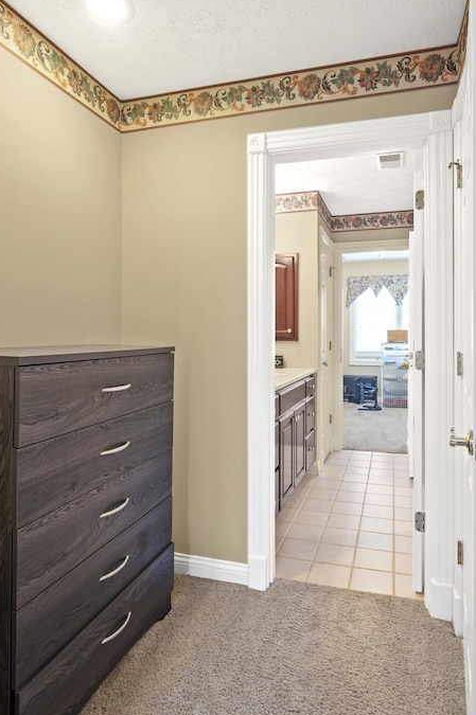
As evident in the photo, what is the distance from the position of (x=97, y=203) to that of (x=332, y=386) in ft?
10.7

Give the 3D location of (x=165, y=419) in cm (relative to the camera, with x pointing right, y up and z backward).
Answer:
(-31, -27, -213)

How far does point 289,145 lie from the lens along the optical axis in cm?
217

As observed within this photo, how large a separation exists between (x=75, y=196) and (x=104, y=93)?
0.62 m

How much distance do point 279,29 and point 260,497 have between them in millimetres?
2123

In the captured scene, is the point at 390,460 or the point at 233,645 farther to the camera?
the point at 390,460

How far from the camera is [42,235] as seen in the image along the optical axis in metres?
2.05

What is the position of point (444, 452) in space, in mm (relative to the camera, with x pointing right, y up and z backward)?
(938, -427, -2056)

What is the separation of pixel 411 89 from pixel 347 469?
3.38m

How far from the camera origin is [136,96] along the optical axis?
96.5 inches

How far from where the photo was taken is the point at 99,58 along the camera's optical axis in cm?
209

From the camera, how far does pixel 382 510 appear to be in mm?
3410

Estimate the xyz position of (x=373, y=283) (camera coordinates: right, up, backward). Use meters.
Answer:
(2.58, 1.42, -8.50)

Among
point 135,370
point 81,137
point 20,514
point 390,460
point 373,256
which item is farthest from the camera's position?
point 373,256

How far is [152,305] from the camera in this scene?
2.54 meters

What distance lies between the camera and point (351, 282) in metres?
8.65

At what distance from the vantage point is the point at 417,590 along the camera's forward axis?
2307mm

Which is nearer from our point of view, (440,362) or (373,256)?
(440,362)

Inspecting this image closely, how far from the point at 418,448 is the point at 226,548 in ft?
3.64

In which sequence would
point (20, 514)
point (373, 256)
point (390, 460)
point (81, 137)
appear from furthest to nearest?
1. point (373, 256)
2. point (390, 460)
3. point (81, 137)
4. point (20, 514)

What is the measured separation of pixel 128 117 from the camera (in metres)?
2.50

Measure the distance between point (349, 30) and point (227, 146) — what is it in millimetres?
775
